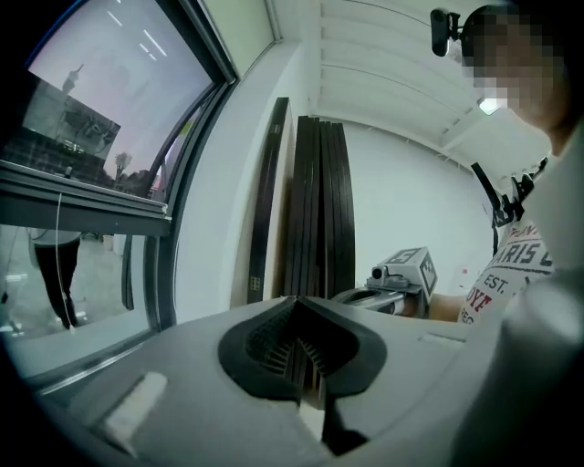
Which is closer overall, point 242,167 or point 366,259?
point 242,167

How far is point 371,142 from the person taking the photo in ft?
4.725

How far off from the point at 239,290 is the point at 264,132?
0.669m

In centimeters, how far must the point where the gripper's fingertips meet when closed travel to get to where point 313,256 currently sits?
47.3

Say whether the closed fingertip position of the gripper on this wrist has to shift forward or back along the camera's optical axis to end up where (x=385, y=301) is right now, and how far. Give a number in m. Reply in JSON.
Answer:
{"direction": "forward", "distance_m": 0.022}

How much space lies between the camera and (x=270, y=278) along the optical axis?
0.531 metres

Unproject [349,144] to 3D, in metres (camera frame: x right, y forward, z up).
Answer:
(0.689, 1.462, 1.070)

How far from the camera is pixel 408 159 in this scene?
1373mm

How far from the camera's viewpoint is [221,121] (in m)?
0.505

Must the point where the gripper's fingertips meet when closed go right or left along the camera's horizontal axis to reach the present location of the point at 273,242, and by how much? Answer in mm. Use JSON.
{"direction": "left", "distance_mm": 86}

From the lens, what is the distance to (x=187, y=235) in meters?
0.481

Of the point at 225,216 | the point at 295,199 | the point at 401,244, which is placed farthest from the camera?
the point at 401,244

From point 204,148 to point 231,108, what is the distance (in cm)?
24.3

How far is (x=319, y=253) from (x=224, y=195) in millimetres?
450

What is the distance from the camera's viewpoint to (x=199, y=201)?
48.4 cm

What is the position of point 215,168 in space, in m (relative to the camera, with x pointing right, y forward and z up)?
(-0.311, 0.485, 0.255)

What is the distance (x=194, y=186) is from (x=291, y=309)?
0.624 meters

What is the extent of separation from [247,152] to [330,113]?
5.450ft

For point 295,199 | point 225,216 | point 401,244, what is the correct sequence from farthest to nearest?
1. point 401,244
2. point 295,199
3. point 225,216

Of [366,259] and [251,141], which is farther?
[366,259]

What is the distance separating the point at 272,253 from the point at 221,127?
0.619 m

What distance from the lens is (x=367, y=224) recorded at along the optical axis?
1.363m

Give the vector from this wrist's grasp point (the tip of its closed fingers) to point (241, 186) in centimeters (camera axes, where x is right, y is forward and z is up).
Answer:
(-19.8, 36.5, 21.8)

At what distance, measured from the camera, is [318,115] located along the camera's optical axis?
1.429 m

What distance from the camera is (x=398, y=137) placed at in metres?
1.408

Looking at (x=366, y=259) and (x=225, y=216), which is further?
(x=366, y=259)

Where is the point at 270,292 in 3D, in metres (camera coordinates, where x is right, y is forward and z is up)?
(-0.092, 0.533, -0.251)
